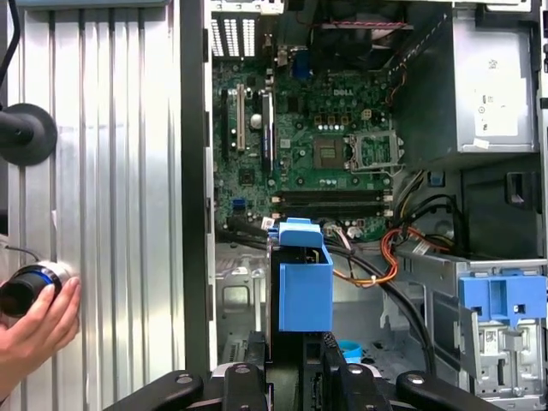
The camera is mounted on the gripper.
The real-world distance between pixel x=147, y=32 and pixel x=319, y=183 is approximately 31.7 cm.
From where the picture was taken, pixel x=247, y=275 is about 30.7 cm away.
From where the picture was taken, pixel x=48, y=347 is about 41.6 cm away.
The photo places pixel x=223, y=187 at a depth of 44.6 cm.
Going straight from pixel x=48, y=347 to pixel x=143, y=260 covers 15.1 cm.
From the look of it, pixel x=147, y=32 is 46.4 cm from the camera.
